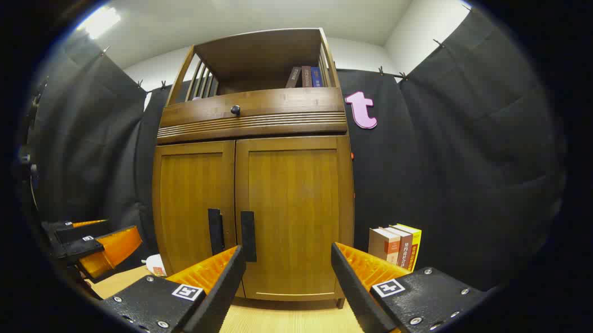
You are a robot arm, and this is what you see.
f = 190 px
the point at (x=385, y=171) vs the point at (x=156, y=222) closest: The point at (x=156, y=222).
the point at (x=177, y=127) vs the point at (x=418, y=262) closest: The point at (x=177, y=127).
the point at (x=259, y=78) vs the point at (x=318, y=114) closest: The point at (x=318, y=114).
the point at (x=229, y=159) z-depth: 44.5 centimetres.
